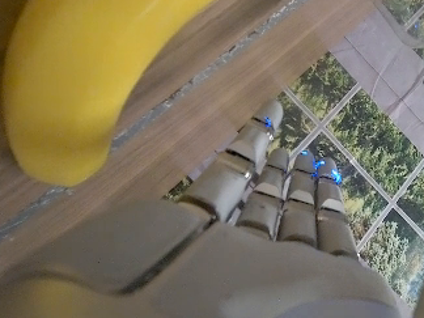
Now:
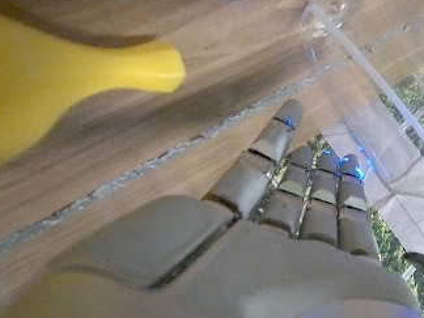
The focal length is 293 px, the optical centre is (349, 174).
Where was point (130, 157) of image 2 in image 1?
[215, 46]
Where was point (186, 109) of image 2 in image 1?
[251, 0]
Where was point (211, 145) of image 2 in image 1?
[257, 45]
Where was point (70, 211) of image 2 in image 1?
[177, 95]
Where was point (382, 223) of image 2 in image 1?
[392, 125]
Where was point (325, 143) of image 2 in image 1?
[333, 59]
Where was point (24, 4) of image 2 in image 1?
out of view
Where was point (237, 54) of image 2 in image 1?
out of view
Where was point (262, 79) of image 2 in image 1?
out of view
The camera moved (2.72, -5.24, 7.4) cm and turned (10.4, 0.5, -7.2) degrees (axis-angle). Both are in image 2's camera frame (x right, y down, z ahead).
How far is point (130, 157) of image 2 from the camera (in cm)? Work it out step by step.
Match in image 1: (215, 46)
Lens distortion: small, but non-square pixels can throw off triangulation
Depth by eye ≈ 16.2 cm
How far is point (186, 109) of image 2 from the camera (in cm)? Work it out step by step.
Match in image 1: (251, 0)
Lens distortion: small, but non-square pixels can throw off triangulation
Depth by eye ≈ 15.7 cm
